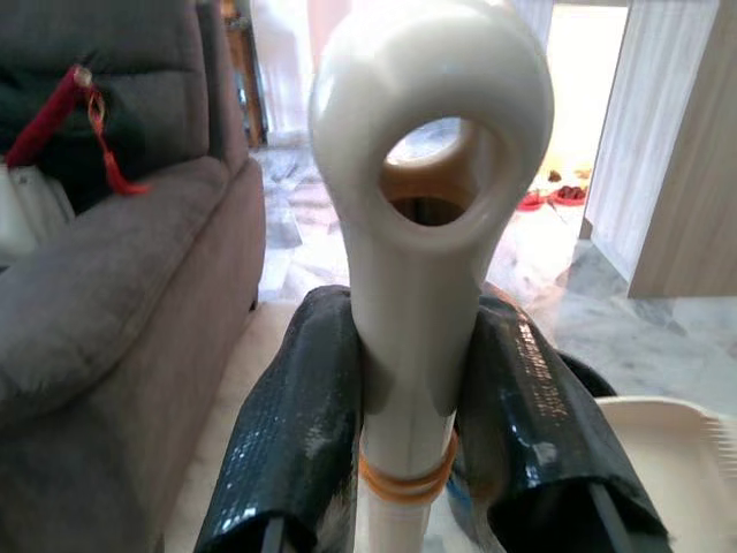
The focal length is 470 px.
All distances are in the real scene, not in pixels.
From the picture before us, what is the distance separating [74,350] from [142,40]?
663 millimetres

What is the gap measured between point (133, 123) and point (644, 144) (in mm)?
1290

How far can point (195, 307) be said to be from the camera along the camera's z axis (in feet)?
2.744

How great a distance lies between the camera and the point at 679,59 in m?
1.159

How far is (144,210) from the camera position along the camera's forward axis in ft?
2.680

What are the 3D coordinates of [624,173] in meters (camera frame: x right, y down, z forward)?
(0.770, -0.305, 1.422)

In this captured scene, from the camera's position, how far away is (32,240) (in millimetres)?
860

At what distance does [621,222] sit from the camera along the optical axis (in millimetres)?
1453

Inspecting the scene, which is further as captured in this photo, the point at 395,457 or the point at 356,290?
the point at 395,457

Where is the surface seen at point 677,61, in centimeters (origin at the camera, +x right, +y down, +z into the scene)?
(76.5, -52.8, 116.9)

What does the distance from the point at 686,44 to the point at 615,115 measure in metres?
0.340

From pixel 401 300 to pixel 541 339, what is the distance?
0.028 metres

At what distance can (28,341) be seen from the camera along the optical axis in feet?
1.691

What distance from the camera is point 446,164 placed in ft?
0.223

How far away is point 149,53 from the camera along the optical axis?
91.5 cm

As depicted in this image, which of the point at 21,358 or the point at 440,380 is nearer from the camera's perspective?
the point at 440,380

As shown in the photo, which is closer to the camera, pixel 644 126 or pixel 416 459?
pixel 416 459
